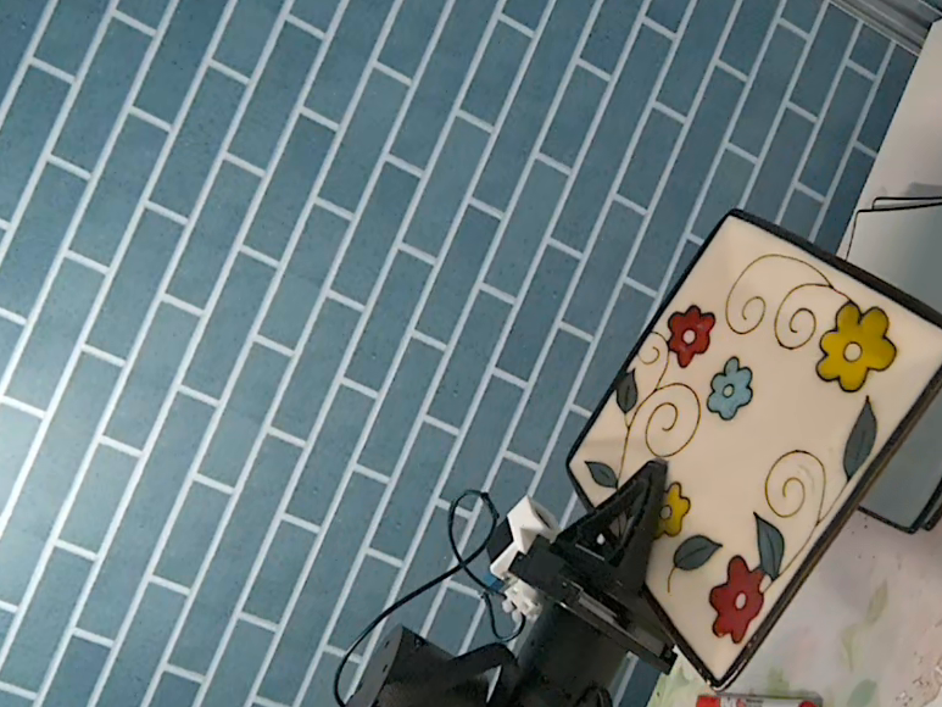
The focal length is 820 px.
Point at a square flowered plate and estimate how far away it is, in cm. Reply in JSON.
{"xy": [773, 387], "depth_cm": 45.8}
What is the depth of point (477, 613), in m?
0.795
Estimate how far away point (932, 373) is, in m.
0.385
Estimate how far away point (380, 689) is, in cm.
41.4
